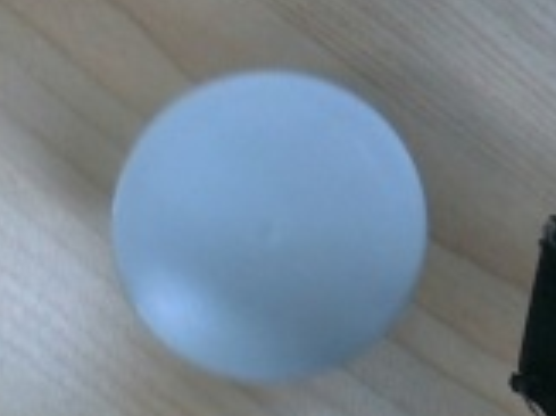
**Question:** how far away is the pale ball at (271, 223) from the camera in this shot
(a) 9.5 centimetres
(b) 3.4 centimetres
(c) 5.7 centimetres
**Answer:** (a)

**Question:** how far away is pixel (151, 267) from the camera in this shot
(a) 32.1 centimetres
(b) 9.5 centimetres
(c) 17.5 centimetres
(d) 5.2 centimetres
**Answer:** (b)

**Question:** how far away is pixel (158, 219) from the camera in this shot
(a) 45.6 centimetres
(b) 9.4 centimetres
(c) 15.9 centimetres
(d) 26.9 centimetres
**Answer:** (b)

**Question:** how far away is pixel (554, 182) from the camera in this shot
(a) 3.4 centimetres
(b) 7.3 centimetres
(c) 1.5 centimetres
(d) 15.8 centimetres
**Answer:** (d)

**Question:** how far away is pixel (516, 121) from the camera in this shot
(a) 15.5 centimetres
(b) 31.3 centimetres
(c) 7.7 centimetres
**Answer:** (a)

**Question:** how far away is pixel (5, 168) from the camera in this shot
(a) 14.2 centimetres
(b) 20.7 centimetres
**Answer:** (a)

